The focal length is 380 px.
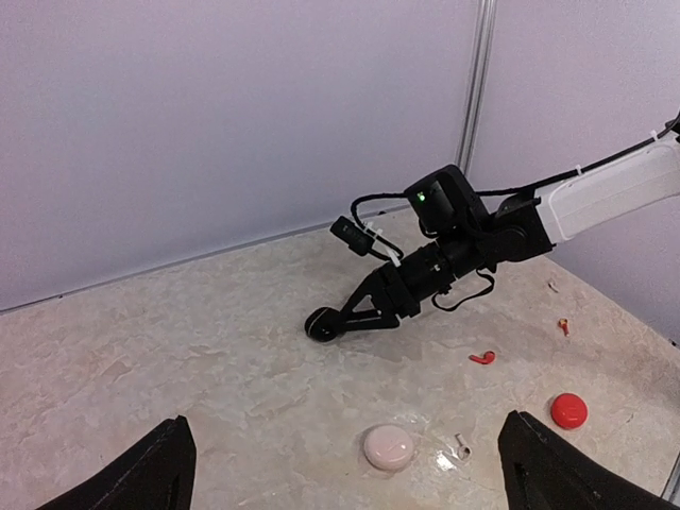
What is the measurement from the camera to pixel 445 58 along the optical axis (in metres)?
0.73

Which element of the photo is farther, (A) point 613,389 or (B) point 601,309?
(B) point 601,309

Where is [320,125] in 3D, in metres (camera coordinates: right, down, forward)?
(-0.038, -0.235, 0.654)

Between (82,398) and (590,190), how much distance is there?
1.945 feet

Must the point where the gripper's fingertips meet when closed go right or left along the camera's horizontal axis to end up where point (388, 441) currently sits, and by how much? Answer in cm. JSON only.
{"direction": "right", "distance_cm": 4.5}

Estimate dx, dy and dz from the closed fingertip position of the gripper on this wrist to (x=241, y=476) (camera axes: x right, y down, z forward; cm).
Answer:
(-9.6, 16.0, 21.4)

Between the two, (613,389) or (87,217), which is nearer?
(613,389)

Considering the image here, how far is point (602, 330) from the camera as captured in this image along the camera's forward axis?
51.1 cm

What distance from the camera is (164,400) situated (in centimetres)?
36.9

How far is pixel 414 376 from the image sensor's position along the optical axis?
432 mm

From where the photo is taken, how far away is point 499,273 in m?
0.64

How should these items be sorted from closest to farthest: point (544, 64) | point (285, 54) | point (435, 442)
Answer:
point (435, 442), point (285, 54), point (544, 64)

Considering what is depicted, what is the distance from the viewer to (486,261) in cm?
39.7

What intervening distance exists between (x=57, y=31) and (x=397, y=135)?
658 millimetres

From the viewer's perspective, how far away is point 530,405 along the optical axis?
0.39m

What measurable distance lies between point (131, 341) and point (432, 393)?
38.7 cm

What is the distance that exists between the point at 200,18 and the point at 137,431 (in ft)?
1.79

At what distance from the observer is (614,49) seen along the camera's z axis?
1.660 feet

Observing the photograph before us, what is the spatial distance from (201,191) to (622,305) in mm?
847

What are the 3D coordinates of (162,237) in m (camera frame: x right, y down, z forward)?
(-0.302, -0.031, 0.586)

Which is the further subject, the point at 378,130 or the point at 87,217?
the point at 378,130

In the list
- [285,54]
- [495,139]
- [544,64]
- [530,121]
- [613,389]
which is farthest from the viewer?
[495,139]

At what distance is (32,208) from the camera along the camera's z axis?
0.43 metres

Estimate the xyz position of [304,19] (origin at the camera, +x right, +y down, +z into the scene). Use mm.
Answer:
(-60, -386, 530)

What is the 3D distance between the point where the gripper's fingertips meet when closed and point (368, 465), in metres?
0.28

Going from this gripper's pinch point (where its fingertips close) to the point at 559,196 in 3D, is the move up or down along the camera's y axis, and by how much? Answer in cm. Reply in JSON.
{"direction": "up", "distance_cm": 11.0}

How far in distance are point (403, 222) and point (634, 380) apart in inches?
20.93
